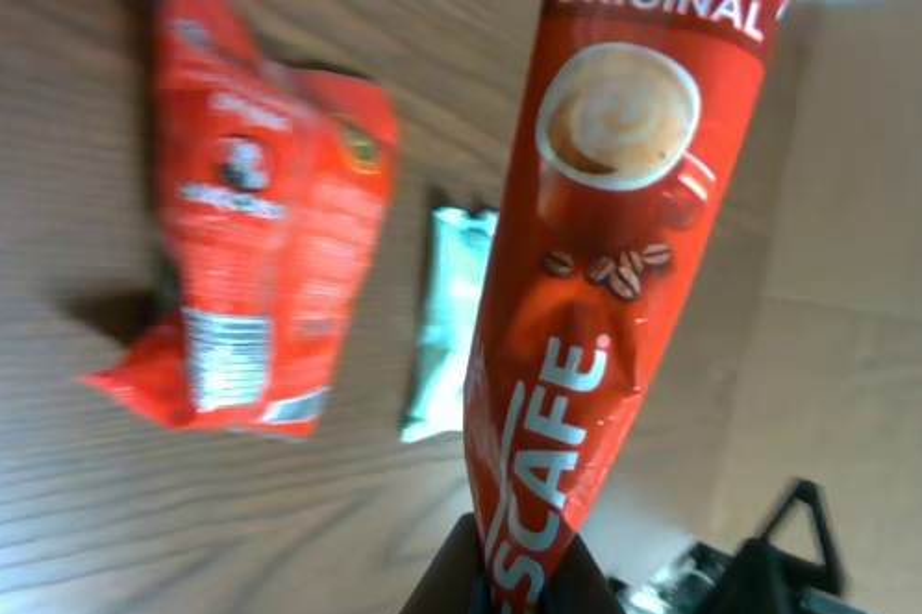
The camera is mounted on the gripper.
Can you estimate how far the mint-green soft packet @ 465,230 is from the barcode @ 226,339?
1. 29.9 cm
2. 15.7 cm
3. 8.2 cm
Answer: 2.
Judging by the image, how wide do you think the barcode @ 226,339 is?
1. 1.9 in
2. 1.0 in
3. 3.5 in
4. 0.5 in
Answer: 2.
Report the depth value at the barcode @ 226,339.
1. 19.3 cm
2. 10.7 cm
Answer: 1.
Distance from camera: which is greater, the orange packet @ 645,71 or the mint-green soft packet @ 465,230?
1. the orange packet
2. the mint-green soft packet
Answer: 2.
